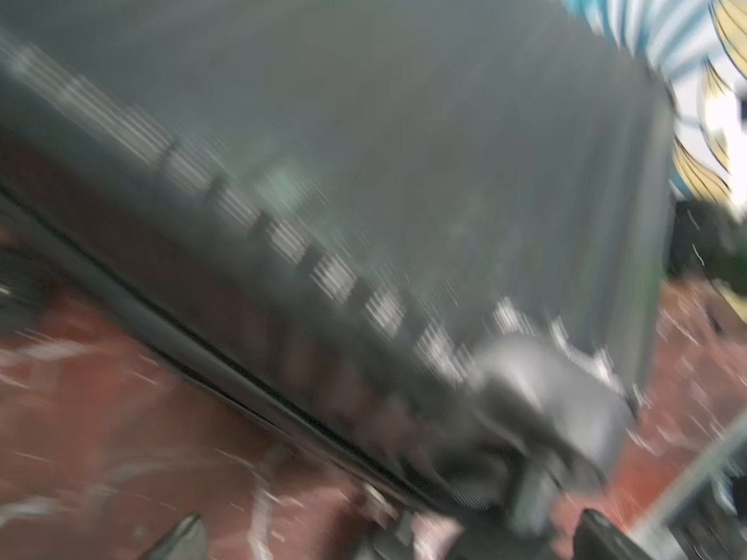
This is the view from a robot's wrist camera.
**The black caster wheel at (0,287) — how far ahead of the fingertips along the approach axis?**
209 millimetres.

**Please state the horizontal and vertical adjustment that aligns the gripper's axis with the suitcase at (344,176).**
Left: 17 millimetres; up: 67 millimetres.

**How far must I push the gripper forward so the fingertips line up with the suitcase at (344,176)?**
80 millimetres.

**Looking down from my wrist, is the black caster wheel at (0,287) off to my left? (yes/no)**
Yes.

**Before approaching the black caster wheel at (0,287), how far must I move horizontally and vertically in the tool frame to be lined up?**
Left: 304 millimetres; down: 30 millimetres.

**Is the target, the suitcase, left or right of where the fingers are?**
Left.

